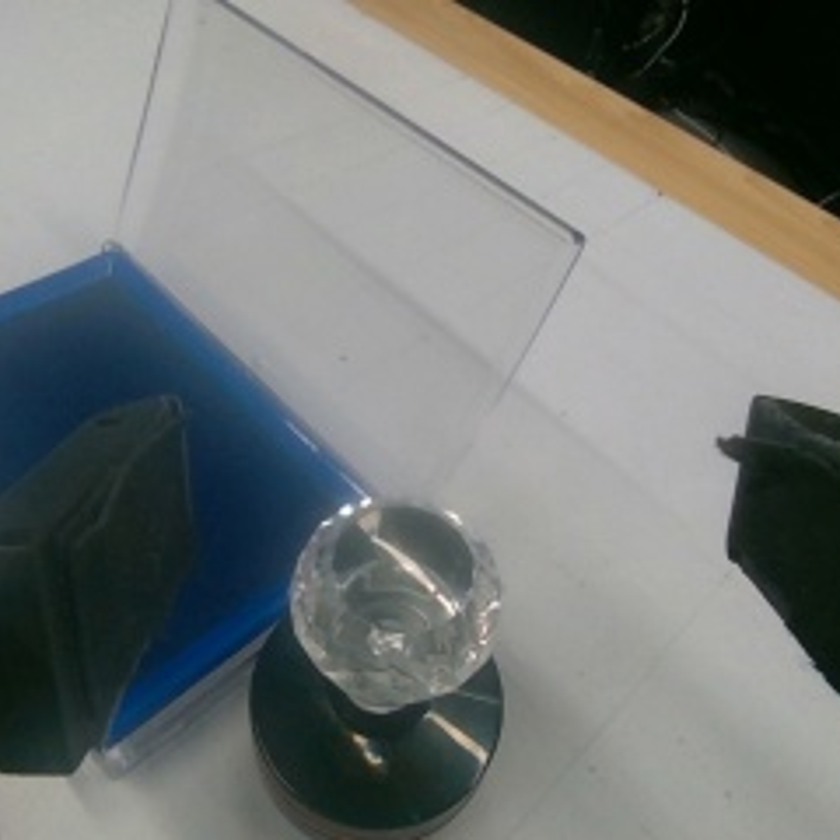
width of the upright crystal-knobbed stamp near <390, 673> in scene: 1.3 in
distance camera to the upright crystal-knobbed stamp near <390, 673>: 4.6 in
